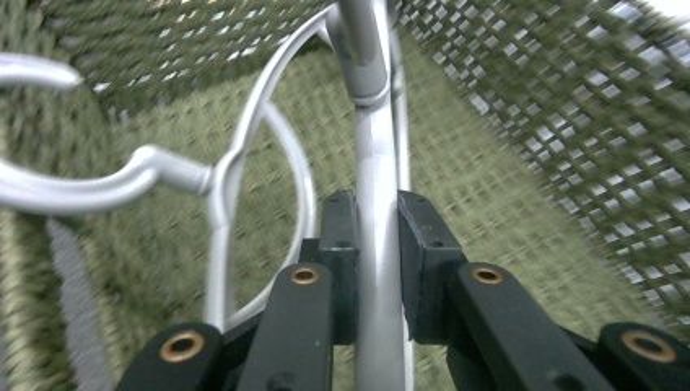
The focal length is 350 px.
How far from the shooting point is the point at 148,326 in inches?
6.13

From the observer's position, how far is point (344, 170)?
0.780 ft

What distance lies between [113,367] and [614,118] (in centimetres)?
24.6

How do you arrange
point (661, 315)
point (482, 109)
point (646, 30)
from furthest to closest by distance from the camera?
point (482, 109), point (661, 315), point (646, 30)

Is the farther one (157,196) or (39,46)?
(157,196)

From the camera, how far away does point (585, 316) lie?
0.667 ft

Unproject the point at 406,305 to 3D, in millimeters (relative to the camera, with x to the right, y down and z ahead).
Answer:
(15, 27, 88)

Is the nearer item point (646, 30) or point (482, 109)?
point (646, 30)

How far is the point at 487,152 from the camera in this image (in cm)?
25.2

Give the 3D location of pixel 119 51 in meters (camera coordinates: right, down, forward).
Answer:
(-0.143, -0.092, 0.223)

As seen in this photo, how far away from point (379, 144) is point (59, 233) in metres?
0.108

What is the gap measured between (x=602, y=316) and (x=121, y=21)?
0.334 metres

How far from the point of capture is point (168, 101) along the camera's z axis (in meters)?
0.253

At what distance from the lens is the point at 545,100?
8.41 inches

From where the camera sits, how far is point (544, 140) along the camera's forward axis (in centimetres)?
22.7

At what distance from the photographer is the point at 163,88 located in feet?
0.838

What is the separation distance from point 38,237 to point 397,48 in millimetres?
270
